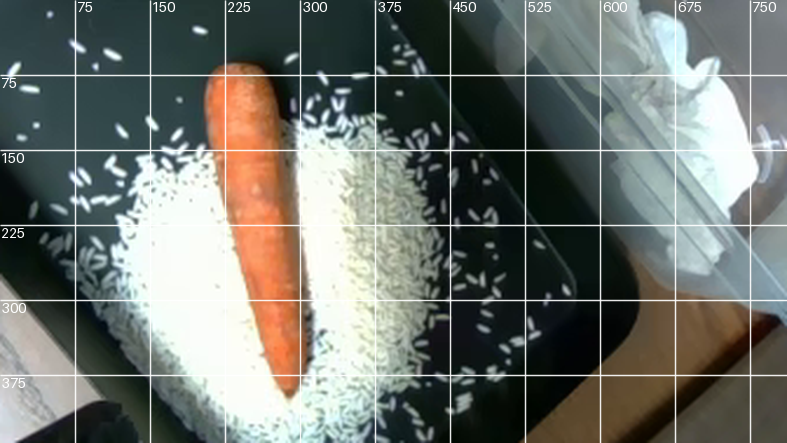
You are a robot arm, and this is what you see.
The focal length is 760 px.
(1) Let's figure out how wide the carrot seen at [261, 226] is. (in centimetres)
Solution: Approximately 2.5 cm.
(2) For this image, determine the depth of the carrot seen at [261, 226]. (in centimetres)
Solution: Approximately 29.1 cm.
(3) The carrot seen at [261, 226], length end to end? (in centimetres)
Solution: Approximately 12.7 cm.
